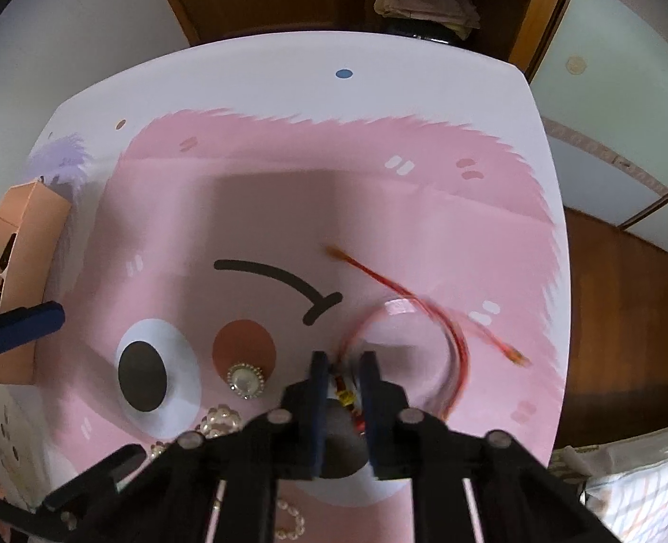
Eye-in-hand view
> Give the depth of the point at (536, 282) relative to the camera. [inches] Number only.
5.1
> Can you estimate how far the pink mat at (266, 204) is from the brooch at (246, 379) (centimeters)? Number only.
9.1
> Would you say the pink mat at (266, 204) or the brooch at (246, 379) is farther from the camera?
pink mat
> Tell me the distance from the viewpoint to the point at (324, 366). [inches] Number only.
4.3
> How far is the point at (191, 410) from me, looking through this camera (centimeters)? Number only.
12.6
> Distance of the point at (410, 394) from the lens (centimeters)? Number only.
12.1
